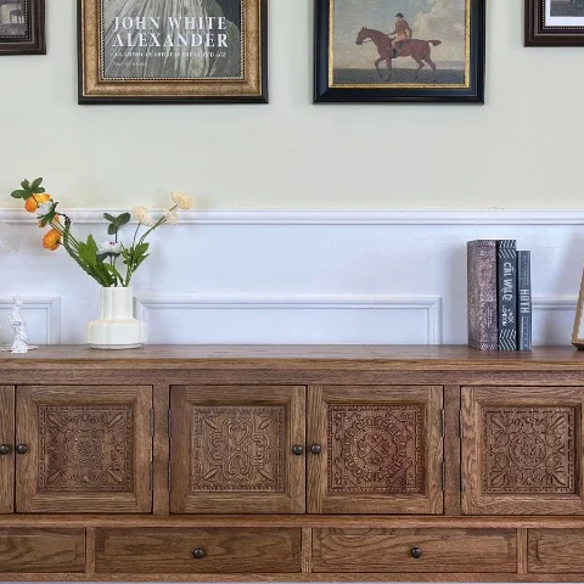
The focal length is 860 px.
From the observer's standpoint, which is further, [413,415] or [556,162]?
[556,162]

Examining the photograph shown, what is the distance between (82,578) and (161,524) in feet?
0.88

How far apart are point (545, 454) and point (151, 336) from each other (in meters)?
1.32

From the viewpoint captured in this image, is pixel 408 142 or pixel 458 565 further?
pixel 408 142

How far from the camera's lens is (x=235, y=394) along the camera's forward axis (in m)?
2.32

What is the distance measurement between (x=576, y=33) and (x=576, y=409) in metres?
1.29

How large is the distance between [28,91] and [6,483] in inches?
52.1

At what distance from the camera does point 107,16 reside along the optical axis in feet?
9.48

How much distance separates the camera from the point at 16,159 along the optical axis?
9.51 ft

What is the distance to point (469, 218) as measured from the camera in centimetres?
286

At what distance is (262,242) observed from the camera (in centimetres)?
289

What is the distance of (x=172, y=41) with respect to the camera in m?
2.89

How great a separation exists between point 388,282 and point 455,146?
0.50 meters

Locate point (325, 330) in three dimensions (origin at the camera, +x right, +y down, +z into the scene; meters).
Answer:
(0.11, 0.13, 2.87)

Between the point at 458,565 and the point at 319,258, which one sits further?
the point at 319,258

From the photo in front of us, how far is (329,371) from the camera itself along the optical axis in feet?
7.61

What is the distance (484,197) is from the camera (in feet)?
9.46

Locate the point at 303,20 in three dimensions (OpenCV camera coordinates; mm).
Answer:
(38, -891, 2898)

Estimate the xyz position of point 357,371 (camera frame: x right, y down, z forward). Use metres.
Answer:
(0.18, 0.22, 2.32)

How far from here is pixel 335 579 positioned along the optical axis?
228 cm

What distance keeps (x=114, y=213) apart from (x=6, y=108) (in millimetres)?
495
